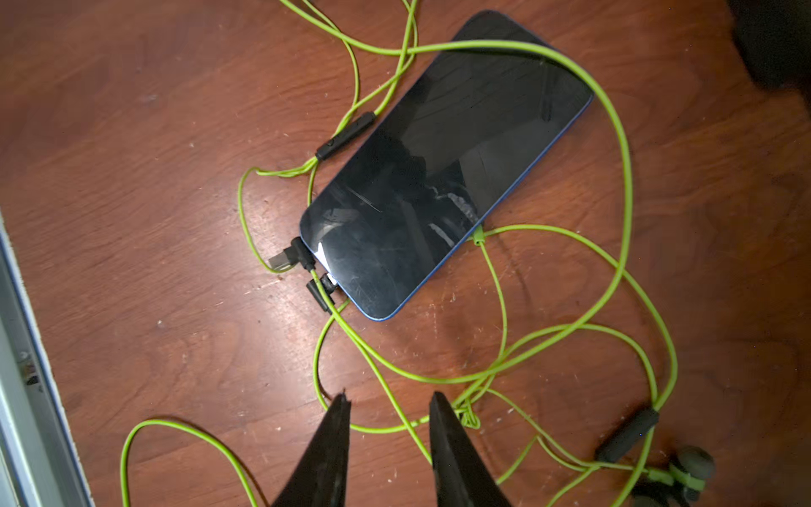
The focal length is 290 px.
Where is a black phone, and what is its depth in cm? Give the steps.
Position in the image: (448, 161)
Endpoints: (382, 120), (488, 216)
Size in the image = sqrt((488 - 382)^2 + (216 - 120)^2) = 143 px
Physical size ≈ 6.8 cm
Depth = focal length * physical size / size in the image = 290 * 6.8 / 143 = 13.8 cm
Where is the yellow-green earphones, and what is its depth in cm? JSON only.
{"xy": [628, 185], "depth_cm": 13.5}
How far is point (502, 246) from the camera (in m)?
0.15
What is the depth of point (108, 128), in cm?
17.5
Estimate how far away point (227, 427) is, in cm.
17.2
